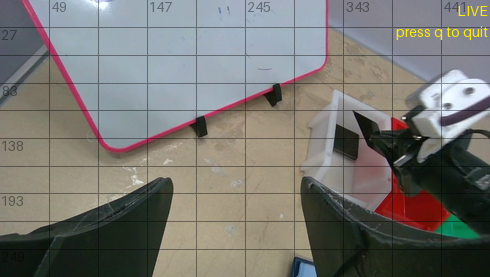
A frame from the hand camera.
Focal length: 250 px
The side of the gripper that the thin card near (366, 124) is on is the right.
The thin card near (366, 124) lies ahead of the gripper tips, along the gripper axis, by 205mm.
